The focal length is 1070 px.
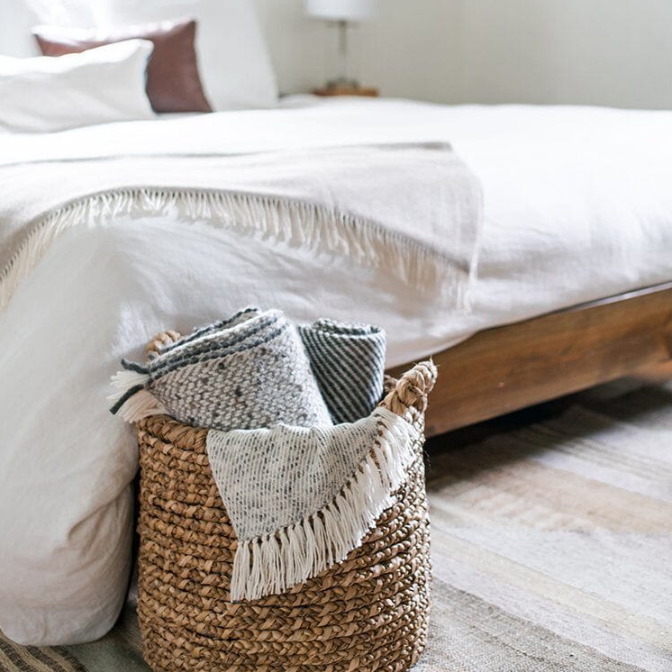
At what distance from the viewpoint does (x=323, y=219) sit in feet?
5.58

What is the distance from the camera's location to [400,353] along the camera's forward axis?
5.94 feet

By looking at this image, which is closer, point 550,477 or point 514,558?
point 514,558

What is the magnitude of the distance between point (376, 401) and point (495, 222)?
1.83 ft

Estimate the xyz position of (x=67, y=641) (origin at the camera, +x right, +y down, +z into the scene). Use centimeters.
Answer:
(-38, 43, 149)

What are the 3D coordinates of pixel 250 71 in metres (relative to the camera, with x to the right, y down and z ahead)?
(-0.26, -0.81, 3.27)

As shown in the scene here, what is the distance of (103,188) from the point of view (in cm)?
158

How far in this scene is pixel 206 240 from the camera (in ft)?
5.14

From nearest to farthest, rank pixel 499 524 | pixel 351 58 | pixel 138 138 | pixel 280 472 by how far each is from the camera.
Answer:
pixel 280 472 → pixel 499 524 → pixel 138 138 → pixel 351 58

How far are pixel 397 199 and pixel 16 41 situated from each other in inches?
62.0

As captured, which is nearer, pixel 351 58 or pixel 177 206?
pixel 177 206

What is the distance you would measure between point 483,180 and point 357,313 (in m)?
0.39

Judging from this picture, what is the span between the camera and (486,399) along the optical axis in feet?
6.67

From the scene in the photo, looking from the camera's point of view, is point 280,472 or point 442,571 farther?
point 442,571

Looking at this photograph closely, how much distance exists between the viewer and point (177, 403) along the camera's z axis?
134cm

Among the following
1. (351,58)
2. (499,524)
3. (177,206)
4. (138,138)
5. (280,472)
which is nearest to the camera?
(280,472)

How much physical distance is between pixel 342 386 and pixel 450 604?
1.34 ft

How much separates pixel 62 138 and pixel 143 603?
1330 millimetres

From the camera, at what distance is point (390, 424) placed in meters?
1.30

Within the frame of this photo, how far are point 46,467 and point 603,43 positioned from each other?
3432 millimetres

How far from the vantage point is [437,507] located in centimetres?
199

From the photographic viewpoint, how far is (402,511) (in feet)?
4.47

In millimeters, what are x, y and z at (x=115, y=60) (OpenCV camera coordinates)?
(-577, -721, 2789)
